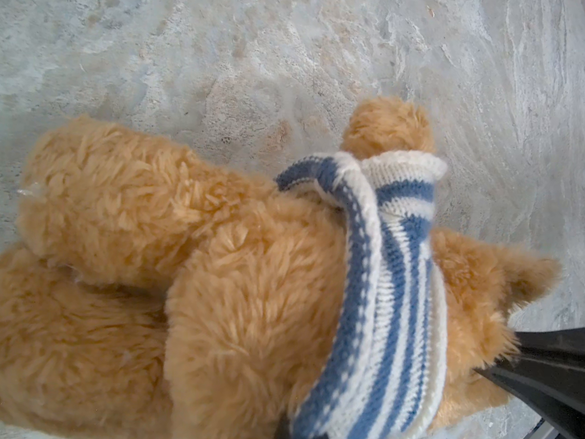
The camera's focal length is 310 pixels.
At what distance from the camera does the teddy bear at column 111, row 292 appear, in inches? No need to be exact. 5 in.
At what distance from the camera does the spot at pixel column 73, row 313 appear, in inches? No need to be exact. 5 in.
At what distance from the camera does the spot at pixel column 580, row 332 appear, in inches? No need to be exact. 5 in.
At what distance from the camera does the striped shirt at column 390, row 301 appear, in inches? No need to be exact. 4 in.
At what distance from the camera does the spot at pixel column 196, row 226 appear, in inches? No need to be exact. 4 in.
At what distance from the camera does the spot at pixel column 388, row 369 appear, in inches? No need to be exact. 4 in.
